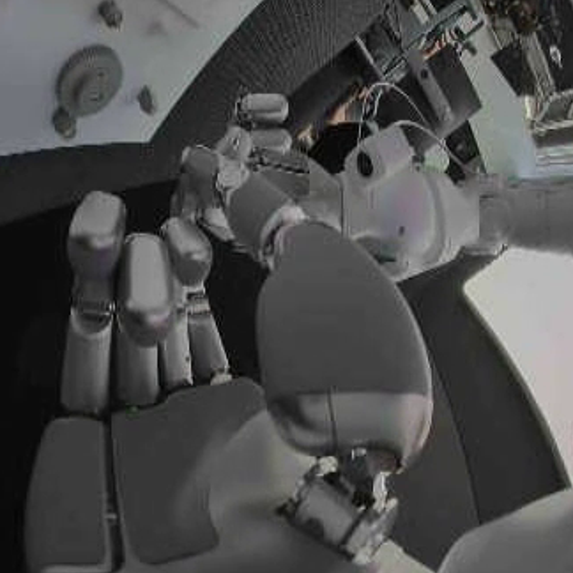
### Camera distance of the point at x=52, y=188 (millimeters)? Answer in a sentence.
Along the camera's viewing axis, the point at x=52, y=188 is 182 mm out.

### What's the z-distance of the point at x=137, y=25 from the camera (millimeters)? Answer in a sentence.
From where the picture was taken, the point at x=137, y=25 is about 113 mm away.

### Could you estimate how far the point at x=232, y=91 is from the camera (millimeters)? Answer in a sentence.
From the viewpoint of this photo, the point at x=232, y=91 is 337 mm away.

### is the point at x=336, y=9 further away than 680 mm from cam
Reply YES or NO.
NO

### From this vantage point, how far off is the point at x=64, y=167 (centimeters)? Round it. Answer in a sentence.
Measured from the camera, the point at x=64, y=167 is 17 cm away.

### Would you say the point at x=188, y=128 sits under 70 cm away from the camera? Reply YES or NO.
YES

